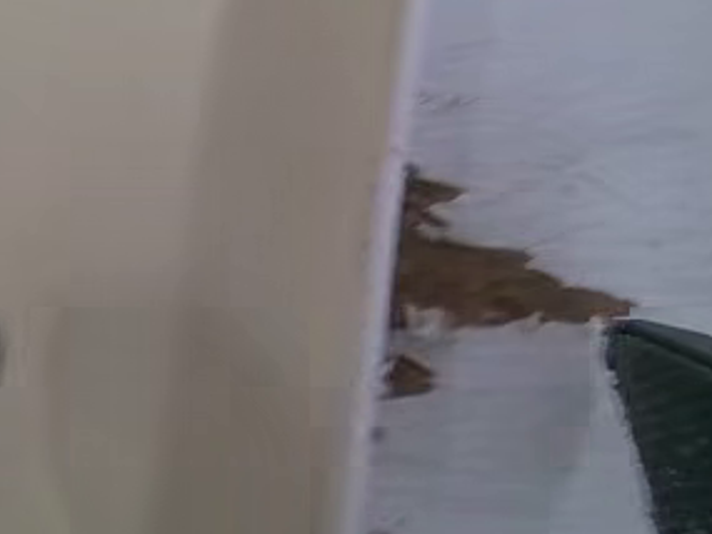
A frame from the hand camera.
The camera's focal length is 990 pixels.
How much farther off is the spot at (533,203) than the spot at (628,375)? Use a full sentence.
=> Along the optical axis, the spot at (533,203) lies beyond the spot at (628,375) by 2.3 cm.
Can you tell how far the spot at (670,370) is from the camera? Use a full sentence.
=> The distance from the camera to the spot at (670,370) is 9.5 cm.
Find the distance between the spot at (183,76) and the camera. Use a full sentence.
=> The camera sees the spot at (183,76) at a depth of 12.2 cm.
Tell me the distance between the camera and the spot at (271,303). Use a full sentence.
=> The distance from the camera to the spot at (271,303) comes out to 11.7 cm.
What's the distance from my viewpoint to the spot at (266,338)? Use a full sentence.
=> In this image, the depth of the spot at (266,338) is roughly 11.6 cm.
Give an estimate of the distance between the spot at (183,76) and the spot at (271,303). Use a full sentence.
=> The vector from the spot at (183,76) to the spot at (271,303) has a length of 3.1 cm.
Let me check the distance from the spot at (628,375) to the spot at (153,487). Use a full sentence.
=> The vector from the spot at (628,375) to the spot at (153,487) has a length of 5.2 cm.
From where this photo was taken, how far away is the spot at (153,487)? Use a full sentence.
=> The depth at the spot at (153,487) is 11.1 cm.
